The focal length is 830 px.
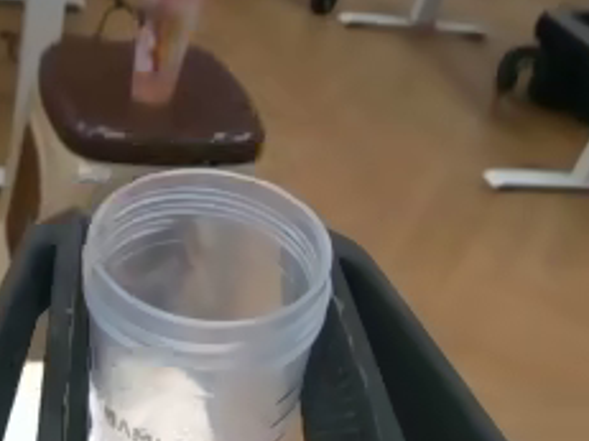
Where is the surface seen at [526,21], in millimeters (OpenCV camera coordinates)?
(826, -725, 3344)

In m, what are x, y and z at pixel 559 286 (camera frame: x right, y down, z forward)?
(0.556, 0.148, 1.926)

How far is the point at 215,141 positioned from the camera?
1.062 meters

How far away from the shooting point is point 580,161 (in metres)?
2.267

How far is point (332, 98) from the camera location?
2.367 m

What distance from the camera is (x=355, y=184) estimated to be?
2.023 meters

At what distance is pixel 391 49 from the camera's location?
2748 mm

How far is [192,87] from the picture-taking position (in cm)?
114.8

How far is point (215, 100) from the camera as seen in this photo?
114.0 centimetres

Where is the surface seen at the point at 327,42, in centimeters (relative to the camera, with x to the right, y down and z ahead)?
(8.6, -54.7, 267.5)

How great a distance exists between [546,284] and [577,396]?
1.102 ft

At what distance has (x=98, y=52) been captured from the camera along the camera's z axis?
1.164 m

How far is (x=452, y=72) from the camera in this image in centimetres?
272.5

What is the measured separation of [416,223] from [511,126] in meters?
0.702
